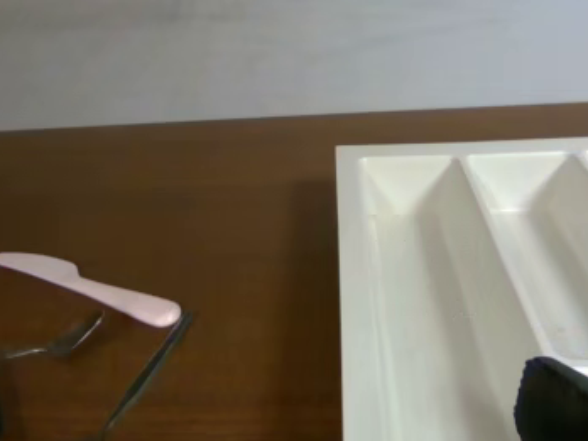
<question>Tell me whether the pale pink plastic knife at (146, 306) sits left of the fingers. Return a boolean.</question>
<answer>True</answer>
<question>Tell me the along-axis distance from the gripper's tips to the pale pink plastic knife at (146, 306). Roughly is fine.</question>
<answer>About 22 cm.</answer>
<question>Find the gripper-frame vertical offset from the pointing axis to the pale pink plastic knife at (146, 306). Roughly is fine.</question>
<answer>Down 15 cm.</answer>
